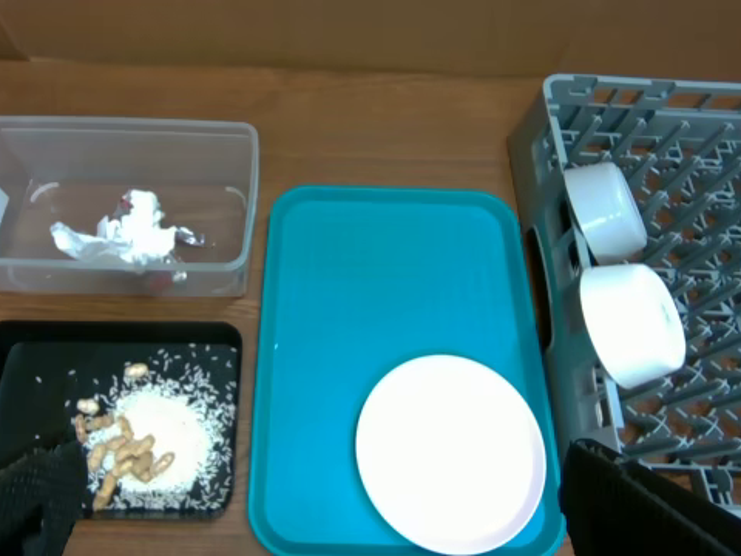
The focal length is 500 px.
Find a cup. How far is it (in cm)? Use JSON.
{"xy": [633, 322], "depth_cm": 42.2}
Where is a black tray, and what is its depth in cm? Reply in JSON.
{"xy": [22, 346], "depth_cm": 53.9}
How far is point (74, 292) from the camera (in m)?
0.565
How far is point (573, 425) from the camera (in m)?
0.483
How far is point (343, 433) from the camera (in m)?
0.511
